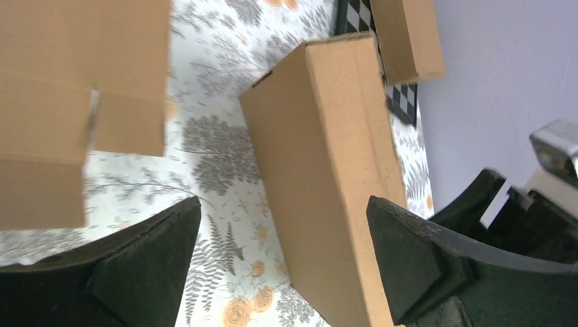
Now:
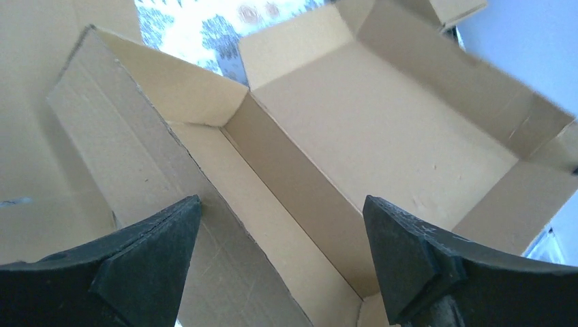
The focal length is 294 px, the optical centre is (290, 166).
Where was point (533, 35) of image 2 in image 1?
[468, 110]
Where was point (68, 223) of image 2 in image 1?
[33, 112]
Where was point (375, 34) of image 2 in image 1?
hidden
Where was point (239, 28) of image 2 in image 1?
[260, 1]
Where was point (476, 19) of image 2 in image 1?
[432, 84]
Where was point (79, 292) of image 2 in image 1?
on the gripper
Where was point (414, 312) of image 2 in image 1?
on the gripper
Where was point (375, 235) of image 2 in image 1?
on the gripper
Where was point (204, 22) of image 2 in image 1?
out of view
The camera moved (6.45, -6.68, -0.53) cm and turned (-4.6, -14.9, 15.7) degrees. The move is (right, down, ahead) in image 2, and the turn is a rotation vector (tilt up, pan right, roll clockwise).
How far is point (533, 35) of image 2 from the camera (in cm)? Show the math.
In image 1: (468, 110)
Lens distortion: small
Corrected for the turn = (468, 110) rotated by (4.6, 14.9, -15.7) degrees = (568, -1)
Disparity in y = -1 - 35 = -36 px
Pixels from centre = -1 - 166 = -167 px
Depth = (focal length × move down - pixels from centre × move ahead) / disparity = (294 × (-6.68) - (-167) × (-0.53)) / (-36) = (-1963.92 - 88.51) / (-36) = -2052.43 / (-36) = 57.0 cm
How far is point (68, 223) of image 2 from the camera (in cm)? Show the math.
In image 1: (33, 112)
Lens distortion: small
Corrected for the turn = (33, 112) rotated by (4.6, 14.9, -15.7) degrees = (136, 150)
Disparity in y = 150 - 223 = -73 px
Pixels from centre = 150 - 166 = -16 px
Depth = (focal length × move down - pixels from centre × move ahead) / disparity = (294 × (-6.68) - (-16) × (-0.53)) / (-73) = (-1963.92 - 8.48) / (-73) = -1972.4 / (-73) = 27.0 cm
